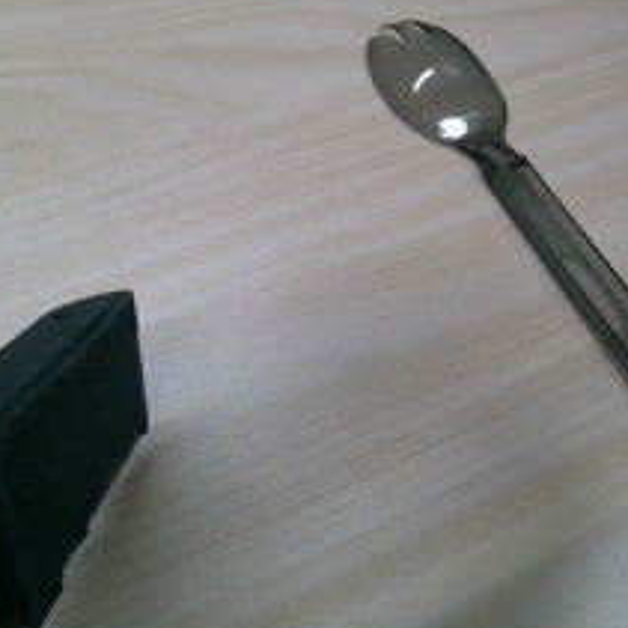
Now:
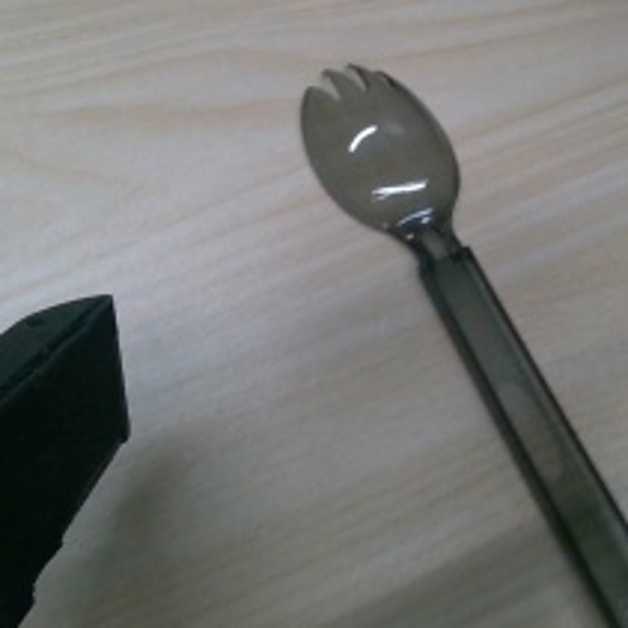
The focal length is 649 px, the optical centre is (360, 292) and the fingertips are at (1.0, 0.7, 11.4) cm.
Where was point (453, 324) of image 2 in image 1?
[518, 215]
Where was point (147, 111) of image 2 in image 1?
[234, 51]
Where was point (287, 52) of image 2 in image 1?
[347, 12]
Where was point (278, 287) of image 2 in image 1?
[366, 185]
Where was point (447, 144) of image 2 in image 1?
[494, 83]
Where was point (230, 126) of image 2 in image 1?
[307, 65]
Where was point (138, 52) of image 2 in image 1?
[221, 7]
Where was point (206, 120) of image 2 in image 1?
[286, 60]
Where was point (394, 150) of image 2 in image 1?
[451, 85]
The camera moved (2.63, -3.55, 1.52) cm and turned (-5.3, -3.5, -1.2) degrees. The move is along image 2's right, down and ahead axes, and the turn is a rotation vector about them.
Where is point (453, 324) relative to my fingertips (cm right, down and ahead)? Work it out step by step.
In image 1: (518, 215)
Lens distortion: small
With the camera's turn undone = (518, 215) rotated by (5.3, 3.5, 1.2) degrees = (566, 155)
Disparity in y = 155 - 324 = -169 px
Pixels from centre = 155 - 292 = -137 px
Depth = (focal length * move down - pixels from centre * move ahead) / disparity = (649 * (-3.55) - (-137) * 1.52) / (-169) = (-2303.95 - (-208.24)) / (-169) = -2095.71 / (-169) = 12.4 cm
Right of the camera = (x - centre x) * depth / focal length = (453 - 360) * 12.4 / 649 = 1.8 cm
Down from the camera = (y - centre y) * depth / focal length = (324 - 292) * 12.4 / 649 = 0.6 cm
From the fingertips = (right, down, depth) - fingertips = (1.8, 0.6, 12.4) - (1.0, 0.7, 11.4) = (0.8, -0.1, 1.0) cm
Between the fingers? maybe
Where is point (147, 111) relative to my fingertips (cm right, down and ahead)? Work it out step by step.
In image 1: (234, 51)
Lens distortion: small
With the camera's turn undone = (234, 51) rotated by (5.3, 3.5, 1.2) degrees = (276, -19)
Disparity in y = -19 - 111 = -130 px
Pixels from centre = -19 - 292 = -311 px
Depth = (focal length * move down - pixels from centre * move ahead) / disparity = (649 * (-3.55) - (-311) * 1.52) / (-130) = (-2303.95 - (-472.72)) / (-130) = -1831.23 / (-130) = 14.1 cm
Right of the camera = (x - centre x) * depth / focal length = (147 - 360) * 14.1 / 649 = -4.6 cm
Down from the camera = (y - centre y) * depth / focal length = (111 - 292) * 14.1 / 649 = -3.9 cm
From the fingertips = (right, down, depth) - fingertips = (-4.6, -3.9, 14.1) - (1.0, 0.7, 11.4) = (-5.6, -4.6, 2.7) cm
Between the fingers? no
